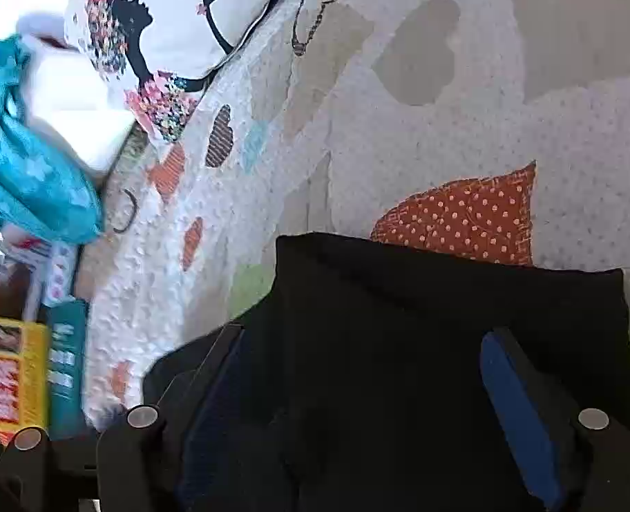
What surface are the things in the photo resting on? They are on a pale quilted cover decorated with patchwork shapes.
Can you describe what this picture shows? A gripper with blue pads is over a piece of black fabric on a light quilted cover, with a printed cushion, a teal cloth and some colorful books or boxes off to the left.
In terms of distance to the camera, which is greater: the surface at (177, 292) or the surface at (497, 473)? surface at (177, 292)
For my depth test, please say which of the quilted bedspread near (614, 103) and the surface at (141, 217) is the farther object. surface at (141, 217)
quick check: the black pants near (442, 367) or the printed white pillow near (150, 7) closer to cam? black pants
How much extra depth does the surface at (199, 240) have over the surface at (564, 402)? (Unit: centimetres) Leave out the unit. 37.4
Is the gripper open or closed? It is open.
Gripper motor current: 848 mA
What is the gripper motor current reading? 848 mA
